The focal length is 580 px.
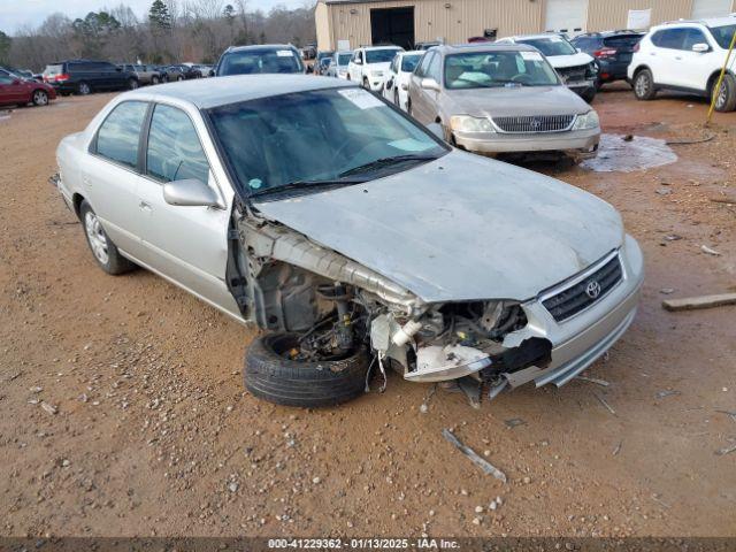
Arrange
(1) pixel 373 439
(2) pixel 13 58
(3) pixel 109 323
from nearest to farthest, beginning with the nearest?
(1) pixel 373 439
(3) pixel 109 323
(2) pixel 13 58

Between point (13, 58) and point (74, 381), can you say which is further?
point (13, 58)

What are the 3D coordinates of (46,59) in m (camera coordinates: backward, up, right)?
(-65.00, 24.33, -36.07)

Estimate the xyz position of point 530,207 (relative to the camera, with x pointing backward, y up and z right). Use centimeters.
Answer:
(-324, 38, 91)

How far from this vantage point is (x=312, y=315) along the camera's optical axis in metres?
3.39

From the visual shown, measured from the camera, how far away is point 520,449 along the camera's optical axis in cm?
285

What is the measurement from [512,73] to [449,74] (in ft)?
2.93

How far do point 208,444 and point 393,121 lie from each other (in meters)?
2.56

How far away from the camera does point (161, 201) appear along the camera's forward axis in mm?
3801

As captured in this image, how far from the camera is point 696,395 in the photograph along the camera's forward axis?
10.3 ft

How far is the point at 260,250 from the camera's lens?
3082 millimetres

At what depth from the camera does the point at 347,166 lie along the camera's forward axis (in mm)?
3656

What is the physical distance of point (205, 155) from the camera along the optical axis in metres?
3.48

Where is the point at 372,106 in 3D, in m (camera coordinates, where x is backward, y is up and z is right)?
(-4.24, 1.24, 0.03)

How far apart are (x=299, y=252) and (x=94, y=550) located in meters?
1.58

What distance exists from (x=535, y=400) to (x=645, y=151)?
6.94 meters

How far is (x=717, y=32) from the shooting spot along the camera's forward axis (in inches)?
438

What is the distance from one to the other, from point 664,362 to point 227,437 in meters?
2.55

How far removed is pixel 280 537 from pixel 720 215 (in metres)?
5.35

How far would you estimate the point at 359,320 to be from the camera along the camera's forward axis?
124 inches

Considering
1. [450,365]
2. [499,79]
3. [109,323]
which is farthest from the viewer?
[499,79]

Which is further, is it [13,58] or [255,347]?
[13,58]

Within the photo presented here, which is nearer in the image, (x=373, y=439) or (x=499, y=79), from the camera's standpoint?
(x=373, y=439)
